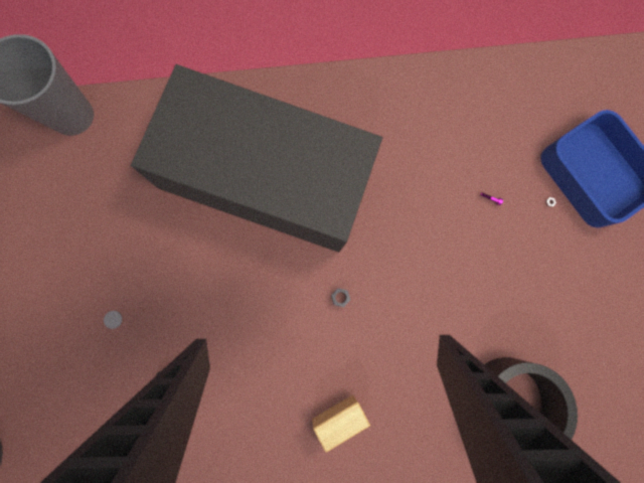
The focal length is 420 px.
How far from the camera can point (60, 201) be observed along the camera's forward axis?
1.568 ft

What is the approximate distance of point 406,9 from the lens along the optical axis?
1.48 meters

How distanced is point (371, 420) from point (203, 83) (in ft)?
1.31

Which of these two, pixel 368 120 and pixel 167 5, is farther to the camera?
pixel 167 5

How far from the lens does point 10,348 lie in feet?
1.48

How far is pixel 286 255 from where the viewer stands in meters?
0.48

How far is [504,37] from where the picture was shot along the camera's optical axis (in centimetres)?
148.4

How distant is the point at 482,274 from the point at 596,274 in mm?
139

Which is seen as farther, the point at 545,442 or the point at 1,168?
the point at 1,168

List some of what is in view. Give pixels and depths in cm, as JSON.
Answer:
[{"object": "coin", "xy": [113, 319], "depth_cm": 45.9}, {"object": "nut", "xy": [346, 295], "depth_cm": 46.9}, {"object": "bolt", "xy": [492, 198], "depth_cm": 49.9}, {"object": "block", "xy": [339, 423], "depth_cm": 42.1}, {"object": "tray", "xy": [600, 169], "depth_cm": 51.7}, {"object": "box", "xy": [257, 158], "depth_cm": 41.1}]

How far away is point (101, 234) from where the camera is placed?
47.5 centimetres

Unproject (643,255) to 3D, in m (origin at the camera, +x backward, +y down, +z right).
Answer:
(-0.506, 0.016, 0.390)

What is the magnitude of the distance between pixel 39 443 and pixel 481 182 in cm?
57.2

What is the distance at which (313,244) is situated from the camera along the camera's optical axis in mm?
486

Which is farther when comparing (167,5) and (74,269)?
(167,5)

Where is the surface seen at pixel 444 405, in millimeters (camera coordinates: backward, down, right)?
(-467, 183, 137)

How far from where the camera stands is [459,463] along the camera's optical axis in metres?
0.46

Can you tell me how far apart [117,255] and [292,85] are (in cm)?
28.9
